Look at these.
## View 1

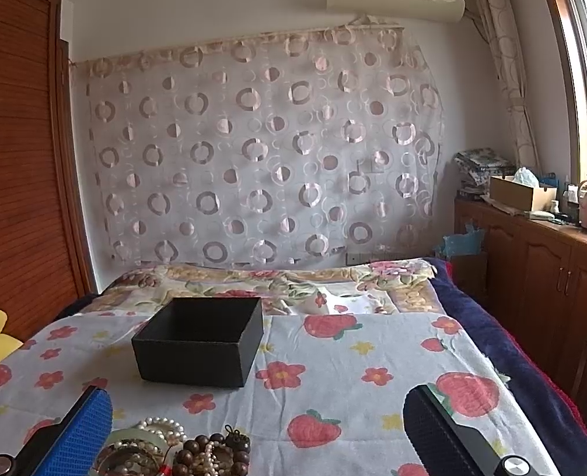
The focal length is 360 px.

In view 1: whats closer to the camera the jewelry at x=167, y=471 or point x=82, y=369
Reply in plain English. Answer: Weighing the jewelry at x=167, y=471 against point x=82, y=369 for camera distance, the nearer is the jewelry at x=167, y=471.
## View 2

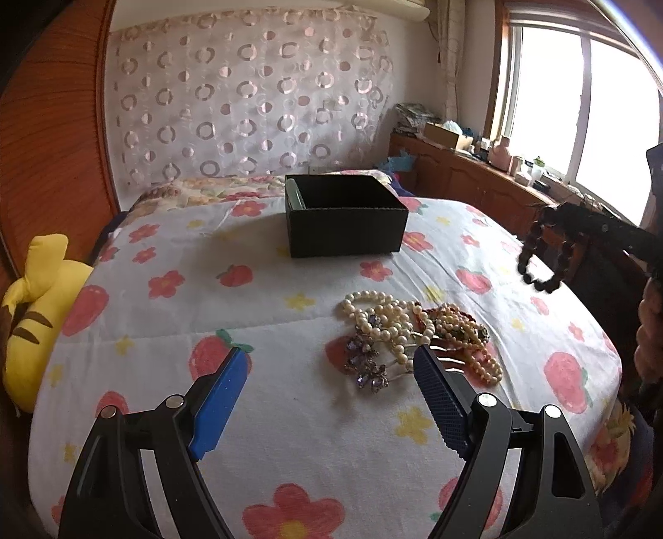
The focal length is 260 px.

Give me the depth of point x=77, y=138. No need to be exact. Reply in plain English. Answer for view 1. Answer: The z-distance from the camera to point x=77, y=138 is 2.1 metres.
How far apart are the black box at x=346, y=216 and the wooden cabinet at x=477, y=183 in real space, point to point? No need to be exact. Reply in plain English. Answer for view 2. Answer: In the real scene, the black box at x=346, y=216 and the wooden cabinet at x=477, y=183 are separated by 1.5 metres, point to point.
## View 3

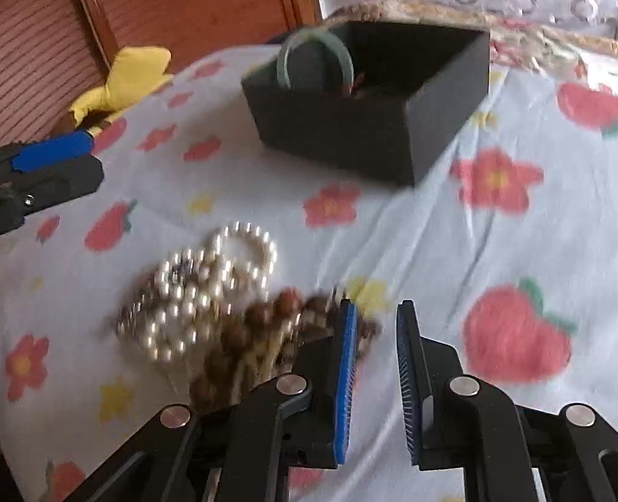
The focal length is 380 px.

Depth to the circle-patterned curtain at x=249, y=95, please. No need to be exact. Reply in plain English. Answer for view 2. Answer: Relative to the camera, the circle-patterned curtain at x=249, y=95 sits at a depth of 1.5 metres.
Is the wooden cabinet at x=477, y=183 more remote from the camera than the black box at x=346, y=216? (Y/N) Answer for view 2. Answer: Y
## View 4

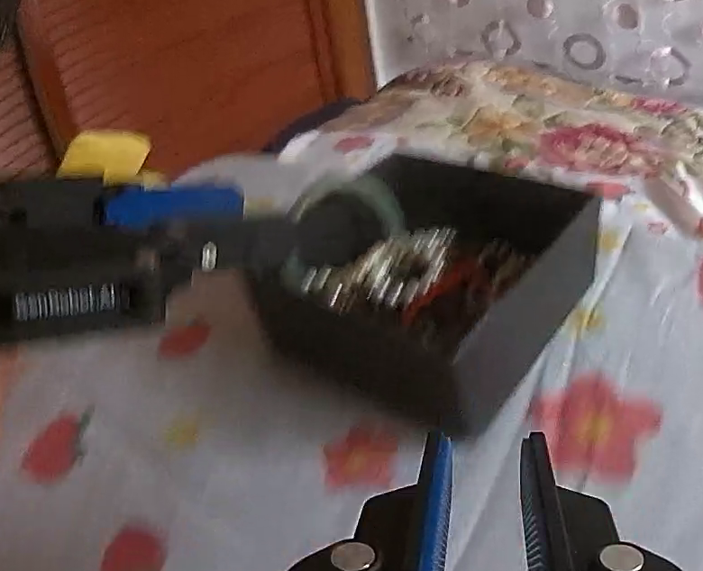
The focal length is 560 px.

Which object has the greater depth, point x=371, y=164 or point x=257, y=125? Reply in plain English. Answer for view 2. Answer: As for point x=371, y=164 and point x=257, y=125, the farther away is point x=371, y=164.
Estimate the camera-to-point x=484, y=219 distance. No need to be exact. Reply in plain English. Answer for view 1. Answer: Measured from the camera, point x=484, y=219 is 1.9 metres away.
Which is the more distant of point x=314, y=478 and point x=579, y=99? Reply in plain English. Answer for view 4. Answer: Measured from the camera, the farther of point x=314, y=478 and point x=579, y=99 is point x=579, y=99.
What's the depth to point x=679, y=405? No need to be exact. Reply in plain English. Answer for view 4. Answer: Point x=679, y=405 is at a depth of 0.2 metres.
